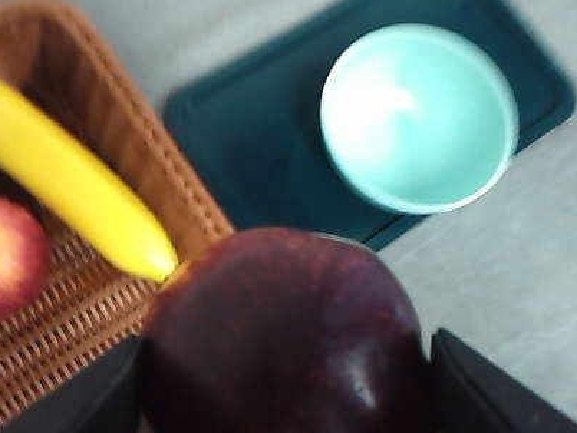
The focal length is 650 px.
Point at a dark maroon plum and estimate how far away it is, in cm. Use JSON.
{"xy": [290, 422], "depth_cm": 10.0}
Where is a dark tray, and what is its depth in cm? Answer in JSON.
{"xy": [243, 122], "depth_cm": 44.1}
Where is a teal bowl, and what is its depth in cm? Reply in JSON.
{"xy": [418, 106], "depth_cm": 45.2}
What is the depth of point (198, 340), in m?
0.108
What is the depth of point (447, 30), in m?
0.482
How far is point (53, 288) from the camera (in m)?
0.386
